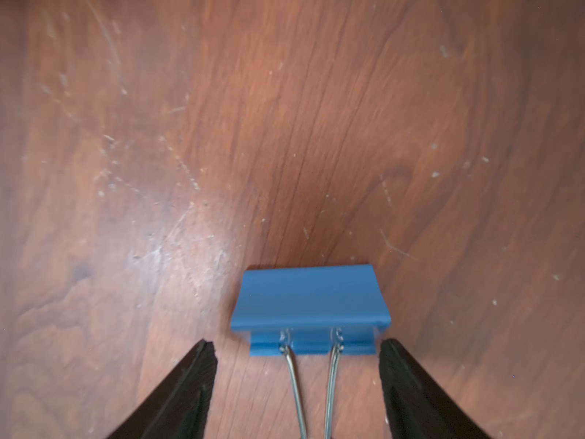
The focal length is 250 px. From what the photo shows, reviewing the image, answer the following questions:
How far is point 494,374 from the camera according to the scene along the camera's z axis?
0.345 ft

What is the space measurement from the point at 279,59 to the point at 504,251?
10.6 cm

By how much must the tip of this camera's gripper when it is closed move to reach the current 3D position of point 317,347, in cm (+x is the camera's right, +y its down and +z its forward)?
(0.7, -0.1, 0.4)

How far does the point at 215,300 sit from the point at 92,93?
0.274 ft

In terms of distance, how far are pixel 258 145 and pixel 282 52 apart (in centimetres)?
2.9

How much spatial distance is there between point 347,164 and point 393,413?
0.286 ft

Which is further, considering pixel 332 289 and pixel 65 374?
pixel 65 374

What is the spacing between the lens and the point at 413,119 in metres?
0.084

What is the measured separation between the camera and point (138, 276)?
4.08 inches

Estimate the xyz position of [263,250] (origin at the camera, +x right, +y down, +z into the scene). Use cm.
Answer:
(-1.1, 1.1, 9.8)

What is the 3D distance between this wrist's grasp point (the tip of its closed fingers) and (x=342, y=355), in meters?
0.021

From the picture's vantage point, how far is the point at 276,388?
112 mm

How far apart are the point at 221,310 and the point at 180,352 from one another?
2.8cm

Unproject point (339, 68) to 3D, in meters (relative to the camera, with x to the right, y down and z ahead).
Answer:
(0.016, -0.047, 0.081)

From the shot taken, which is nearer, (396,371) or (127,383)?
(396,371)

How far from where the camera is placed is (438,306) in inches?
3.90

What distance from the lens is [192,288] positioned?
0.339 ft

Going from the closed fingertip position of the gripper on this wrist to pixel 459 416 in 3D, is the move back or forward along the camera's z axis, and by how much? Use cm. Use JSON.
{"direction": "back", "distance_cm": 3.3}

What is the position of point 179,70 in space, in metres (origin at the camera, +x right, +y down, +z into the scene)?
(-0.038, -0.047, 0.084)

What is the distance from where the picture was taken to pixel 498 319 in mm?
99

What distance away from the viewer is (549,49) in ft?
0.252

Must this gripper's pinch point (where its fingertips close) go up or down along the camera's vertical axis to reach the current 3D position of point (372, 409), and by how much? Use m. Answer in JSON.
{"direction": "down", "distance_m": 0.032}

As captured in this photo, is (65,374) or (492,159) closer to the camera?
(492,159)

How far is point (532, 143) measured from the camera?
8.3cm

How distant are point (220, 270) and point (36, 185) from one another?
7.6 centimetres
